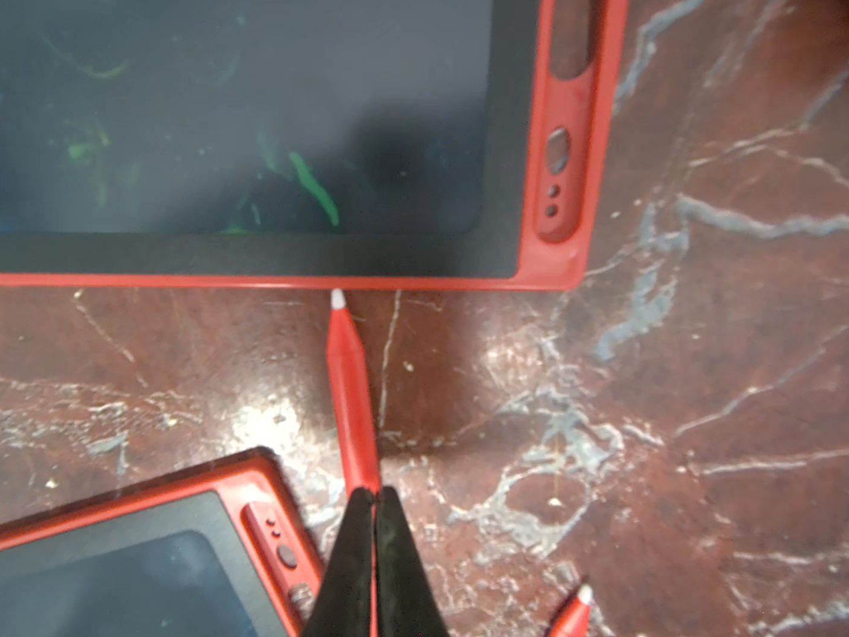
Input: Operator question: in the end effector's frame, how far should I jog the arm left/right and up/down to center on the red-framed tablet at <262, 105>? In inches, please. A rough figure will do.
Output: Left 1 in, then up 3 in.
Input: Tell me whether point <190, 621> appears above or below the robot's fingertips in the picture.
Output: Below.
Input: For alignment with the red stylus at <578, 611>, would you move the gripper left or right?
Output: Right.
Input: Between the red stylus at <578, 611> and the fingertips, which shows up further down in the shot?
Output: The red stylus at <578, 611>.
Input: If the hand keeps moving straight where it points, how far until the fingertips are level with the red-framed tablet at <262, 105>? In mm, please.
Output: 29 mm.
